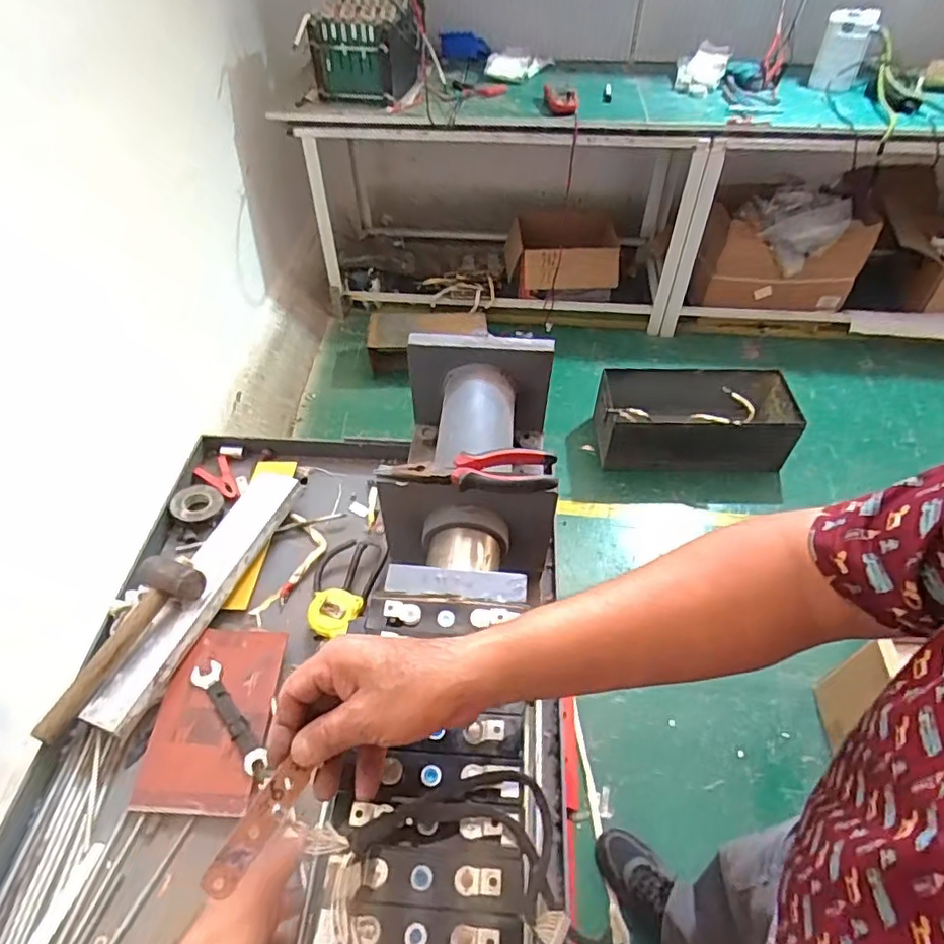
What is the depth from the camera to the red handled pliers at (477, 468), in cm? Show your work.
Edges: (376, 470), (553, 470)
Actual size across the view ≈ 19.2 cm
Size in pixels = 553 − 376 = 177 px
Focal length ≈ 590 px
Distance from the camera = focal length × actual size / size in pixels = 590 × 19.2 / 177 = 64.0 cm
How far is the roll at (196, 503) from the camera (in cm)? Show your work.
Edges: (168, 503), (225, 503)
Actual size across the view ≈ 8.9 cm
Size in pixels = 225 − 168 = 57 px
Distance from the camera = focal length × actual size / size in pixels = 590 × 8.9 / 57 = 92.1 cm
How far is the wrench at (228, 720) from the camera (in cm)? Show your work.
Edges: (203, 667), (263, 782)
Actual size across the view ≈ 15.9 cm
Size in pixels = √((263 − 203)² + (782 − 667)²) = 130 px
Distance from the camera = focal length × actual size / size in pixels = 590 × 15.9 / 130 = 72.2 cm
